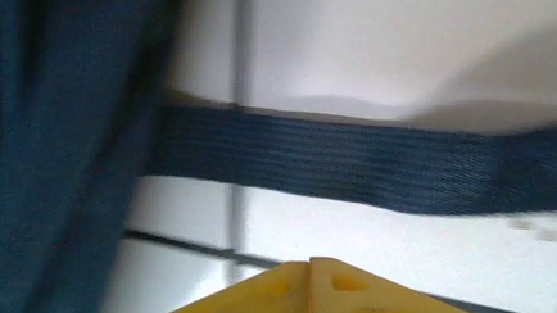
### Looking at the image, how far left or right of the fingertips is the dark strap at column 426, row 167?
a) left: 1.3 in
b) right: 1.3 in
b

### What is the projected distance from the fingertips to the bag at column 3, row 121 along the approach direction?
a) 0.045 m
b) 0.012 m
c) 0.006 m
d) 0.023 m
a

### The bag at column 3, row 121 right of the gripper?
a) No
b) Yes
a

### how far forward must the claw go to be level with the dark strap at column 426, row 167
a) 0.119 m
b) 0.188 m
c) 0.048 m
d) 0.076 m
c

